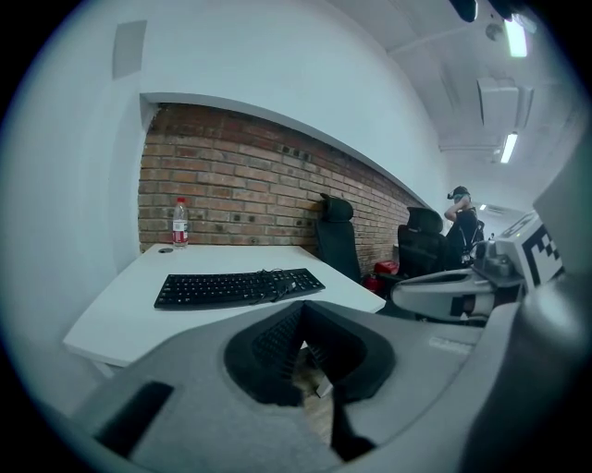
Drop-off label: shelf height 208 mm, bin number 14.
What's the front-to-back distance from the spot at pixel 339,313 to the keyboard at 238,286, relative to the camera? Roughly 24.7cm farther from the camera.
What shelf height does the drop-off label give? The label gives a shelf height of 208 mm.
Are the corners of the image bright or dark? Dark
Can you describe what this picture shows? A wide-angle view from a gripper shows a white table with a black keyboard and a bottle on it, with a brick wall, black office chairs and a person in the background.
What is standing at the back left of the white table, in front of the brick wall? A clear plastic bottle with a red cap
Any idea how far the keyboard at 238,286 is from the spot at pixel 190,234? Around 46.7cm, point to point.
